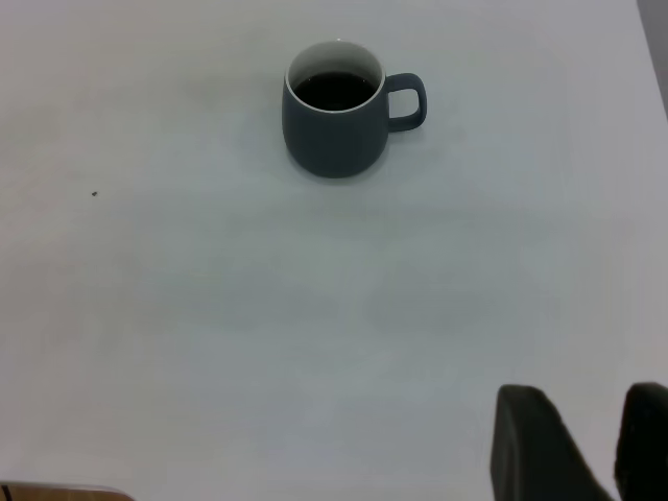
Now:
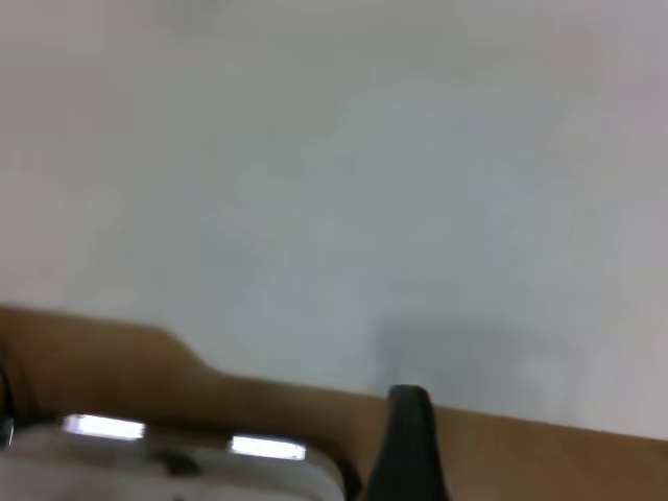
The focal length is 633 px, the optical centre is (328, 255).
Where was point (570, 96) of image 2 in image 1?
[470, 243]
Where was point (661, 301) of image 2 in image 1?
[593, 411]
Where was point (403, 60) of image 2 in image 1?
[324, 226]
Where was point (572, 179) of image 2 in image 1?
[486, 309]
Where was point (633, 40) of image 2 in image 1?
[512, 197]
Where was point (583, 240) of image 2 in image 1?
[509, 362]
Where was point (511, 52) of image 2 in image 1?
[415, 214]
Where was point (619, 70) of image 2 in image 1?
[506, 220]
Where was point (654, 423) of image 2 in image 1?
out of view
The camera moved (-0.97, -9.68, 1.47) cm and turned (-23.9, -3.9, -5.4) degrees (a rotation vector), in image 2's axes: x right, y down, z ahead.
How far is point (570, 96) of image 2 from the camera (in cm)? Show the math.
In image 1: (470, 243)
Lens distortion: small
Without the rotation = (470, 243) rotated by (23.9, 3.9, 5.4) degrees = (547, -24)
Shift in y = -24 - 96 = -120 px
Pixels from centre = -24 - 255 = -279 px
Depth = (focal length * move down - pixels from centre * move ahead) / shift = (633 * (-9.68) - (-279) * 1.47) / (-120) = (-6127.44 - (-410.13)) / (-120) = -5717.31 / (-120) = 47.6 cm
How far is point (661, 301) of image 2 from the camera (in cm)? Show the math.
In image 1: (593, 411)
Lens distortion: small
Without the rotation = (593, 411) rotated by (23.9, 3.9, 5.4) degrees = (635, 170)
Shift in y = 170 - 301 = -131 px
Pixels from centre = 170 - 255 = -85 px
Depth = (focal length * move down - pixels from centre * move ahead) / shift = (633 * (-9.68) - (-85) * 1.47) / (-131) = (-6127.44 - (-124.95)) / (-131) = -6002.49 / (-131) = 45.8 cm
